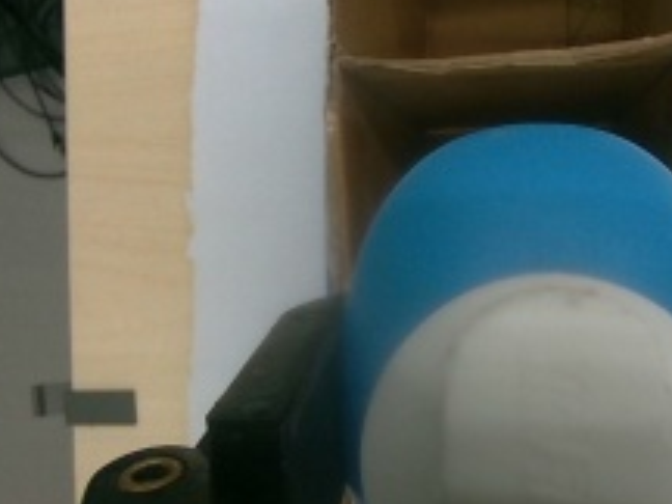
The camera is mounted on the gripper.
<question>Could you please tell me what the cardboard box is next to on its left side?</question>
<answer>The cardboard box is next to a white strip that lies along the wooden surface.</answer>
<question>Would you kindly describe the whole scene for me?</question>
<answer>A rounded blue object with a pale grey end fills the lower right, close to the camera, with a dark gripper part beside it. Behind it is an open cardboard box with a divider, next to a white strip on a light wooden surface. Past the edge of the wood there is a grey area with some dark cables at the upper left.</answer>
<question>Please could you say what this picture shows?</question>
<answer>The picture shows a close-up of a rounded blue and pale grey object beside a dark gripper part, above a cardboard box and a light wooden surface.</answer>
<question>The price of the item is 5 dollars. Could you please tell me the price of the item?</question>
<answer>5 dollars</answer>
<question>Taking 20cm as the threshold, is the pale grey cap located at (552, 440) beyond it from the camera?</question>
<answer>No</answer>
<question>The pale grey cap located at (552, 440) to point (322, 362), how far? In centimeters, please.</question>
<answer>Just about 3.3cm.</answer>
